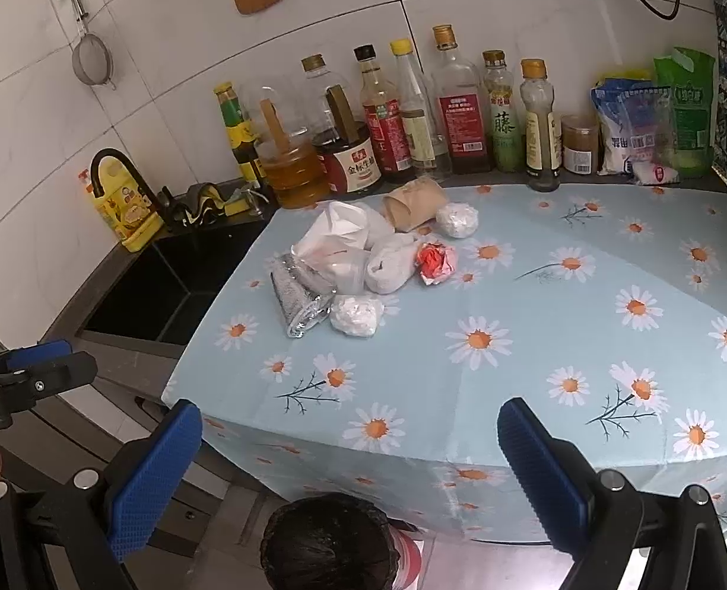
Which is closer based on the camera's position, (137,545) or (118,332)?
(137,545)

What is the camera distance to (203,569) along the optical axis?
3.093 ft

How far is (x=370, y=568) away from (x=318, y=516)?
152mm

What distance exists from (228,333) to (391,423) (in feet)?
0.87

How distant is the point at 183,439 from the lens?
0.09m

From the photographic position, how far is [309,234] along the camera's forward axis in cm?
42.6

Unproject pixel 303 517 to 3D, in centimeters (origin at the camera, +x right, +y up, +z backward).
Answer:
(-11.1, -42.6, -59.8)

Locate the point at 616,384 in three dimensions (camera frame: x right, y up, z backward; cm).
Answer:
(23.2, -7.9, -26.6)

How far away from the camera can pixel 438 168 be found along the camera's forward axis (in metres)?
0.57

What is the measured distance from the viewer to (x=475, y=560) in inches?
32.52

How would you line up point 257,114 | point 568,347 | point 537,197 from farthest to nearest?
point 257,114 > point 537,197 > point 568,347

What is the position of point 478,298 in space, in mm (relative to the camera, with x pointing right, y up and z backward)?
(127, -4, -390)

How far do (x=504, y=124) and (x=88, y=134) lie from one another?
0.95 metres

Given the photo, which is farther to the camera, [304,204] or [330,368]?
[304,204]

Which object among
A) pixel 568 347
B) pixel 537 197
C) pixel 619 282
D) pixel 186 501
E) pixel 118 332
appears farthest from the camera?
pixel 186 501

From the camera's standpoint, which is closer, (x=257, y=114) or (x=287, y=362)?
(x=287, y=362)

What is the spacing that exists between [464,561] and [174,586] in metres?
1.02

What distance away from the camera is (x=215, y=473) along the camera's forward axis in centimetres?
111.5

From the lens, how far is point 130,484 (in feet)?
0.20

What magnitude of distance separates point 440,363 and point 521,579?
0.93 meters

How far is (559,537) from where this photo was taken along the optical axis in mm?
64

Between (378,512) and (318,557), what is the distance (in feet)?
0.66

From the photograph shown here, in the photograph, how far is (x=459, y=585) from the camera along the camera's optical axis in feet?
2.56
